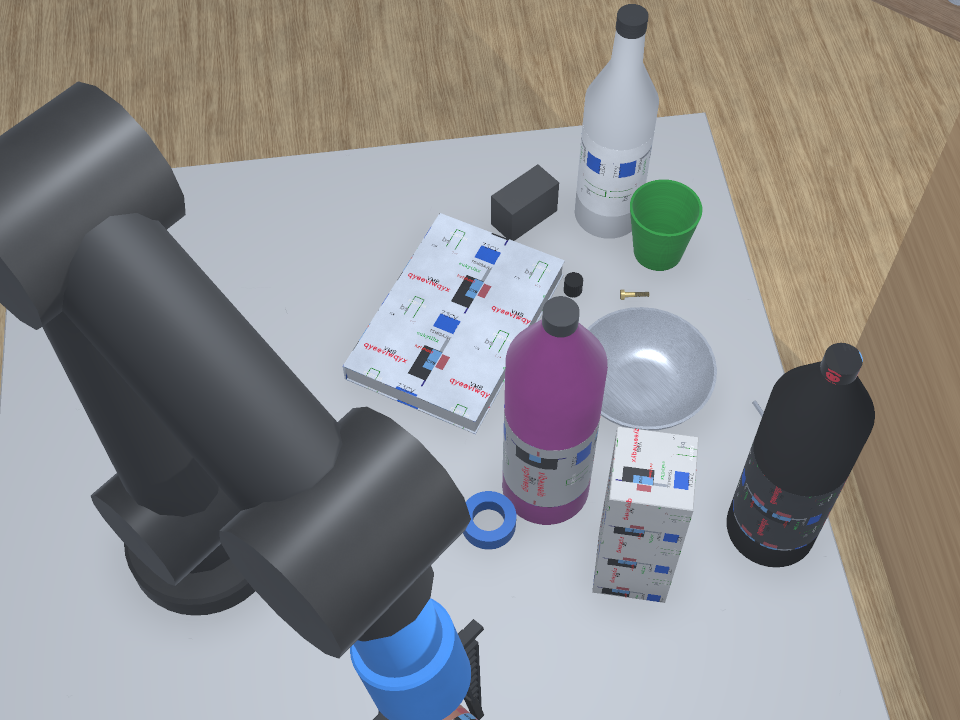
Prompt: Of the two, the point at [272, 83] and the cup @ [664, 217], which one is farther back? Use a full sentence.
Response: Seen from the camera, of the point at [272, 83] and the cup @ [664, 217] the further one is the point at [272, 83].

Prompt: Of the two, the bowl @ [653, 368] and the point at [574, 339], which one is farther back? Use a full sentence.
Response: Seen from the camera, of the bowl @ [653, 368] and the point at [574, 339] the further one is the bowl @ [653, 368].

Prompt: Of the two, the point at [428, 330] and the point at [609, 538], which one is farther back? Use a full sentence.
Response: Seen from the camera, of the point at [428, 330] and the point at [609, 538] the further one is the point at [428, 330].

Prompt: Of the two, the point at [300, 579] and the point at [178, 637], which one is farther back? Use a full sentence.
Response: Seen from the camera, of the point at [300, 579] and the point at [178, 637] the further one is the point at [178, 637].

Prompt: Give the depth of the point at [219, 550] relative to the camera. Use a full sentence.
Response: The point at [219, 550] lies at roughly 123 cm from the camera.

